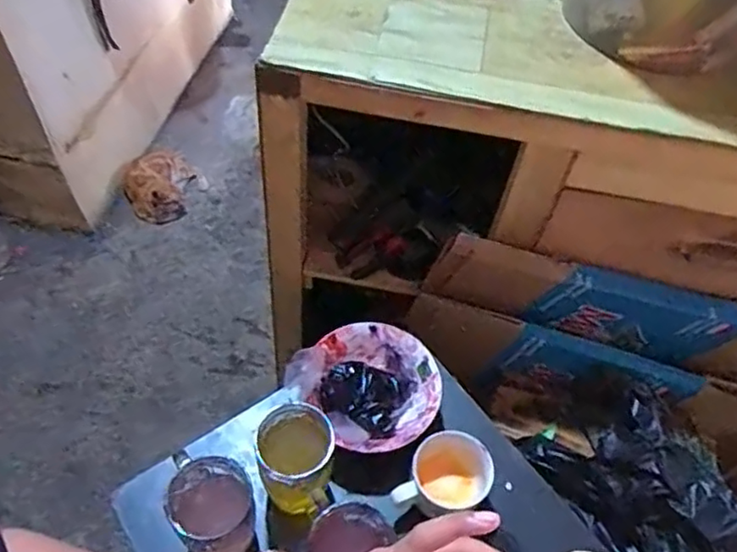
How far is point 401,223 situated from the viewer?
0.937 meters

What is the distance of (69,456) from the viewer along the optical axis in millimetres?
1510

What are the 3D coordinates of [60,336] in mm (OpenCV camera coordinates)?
(-850, 167, 1762)

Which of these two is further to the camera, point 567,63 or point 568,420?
point 568,420

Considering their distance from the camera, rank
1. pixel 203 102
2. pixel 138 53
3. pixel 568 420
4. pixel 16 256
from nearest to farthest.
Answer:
pixel 568 420, pixel 16 256, pixel 138 53, pixel 203 102

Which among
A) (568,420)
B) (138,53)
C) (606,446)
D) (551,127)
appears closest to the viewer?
(551,127)

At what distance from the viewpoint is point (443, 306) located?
850 mm

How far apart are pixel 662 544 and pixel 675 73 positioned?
0.517 metres

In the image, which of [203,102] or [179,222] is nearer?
[179,222]

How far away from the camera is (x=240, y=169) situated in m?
2.056

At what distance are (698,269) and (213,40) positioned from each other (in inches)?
89.72

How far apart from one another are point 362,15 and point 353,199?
0.319m

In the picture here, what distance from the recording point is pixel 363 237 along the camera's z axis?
939 millimetres

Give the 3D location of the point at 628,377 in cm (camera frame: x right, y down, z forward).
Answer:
(34.4, 13.4, 84.3)

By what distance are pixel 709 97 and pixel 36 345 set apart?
1.709 m

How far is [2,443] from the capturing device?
5.060 feet

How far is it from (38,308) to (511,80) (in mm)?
1643

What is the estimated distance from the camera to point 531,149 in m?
0.669

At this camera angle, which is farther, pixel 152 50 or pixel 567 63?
pixel 152 50

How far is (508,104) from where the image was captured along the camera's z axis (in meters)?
0.640

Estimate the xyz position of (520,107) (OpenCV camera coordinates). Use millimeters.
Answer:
(152, -168, 638)

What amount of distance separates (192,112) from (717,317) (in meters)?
1.909

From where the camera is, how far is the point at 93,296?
1854 millimetres
